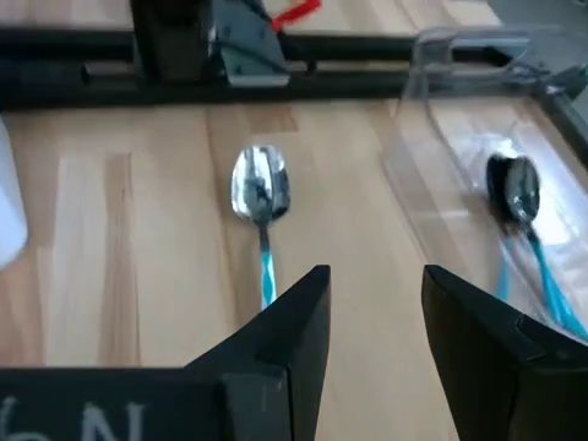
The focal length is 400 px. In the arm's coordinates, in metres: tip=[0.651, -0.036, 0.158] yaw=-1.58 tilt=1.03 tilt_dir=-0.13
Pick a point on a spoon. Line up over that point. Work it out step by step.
Spoon: pixel (259, 181)
Where the gripper would land: (317, 407)
Offset right in the picture: about -0.051 m
Offset up in the picture: about 0.134 m
Picture right, in the arm's axes = (cos(yaw), sin(yaw)) = (cos(-1.58), sin(-1.58)) = (-0.009, -1.000)
Picture up, in the arm's axes = (-sin(yaw), cos(yaw)) = (1.000, -0.009)
Move = offset right * picture right + offset up * picture up = -0.051 * (-0.009, -1.000) + 0.134 * (1.000, -0.009) = (0.134, 0.050) m
New position = tip + move = (0.651, -0.036) + (0.134, 0.050) = (0.785, 0.014) m
Length of the move = sqrt(0.134^2 + 0.050^2) = 0.143 m
Lined up already (within 0.02 m)? 0.143 >= 0.02, so no
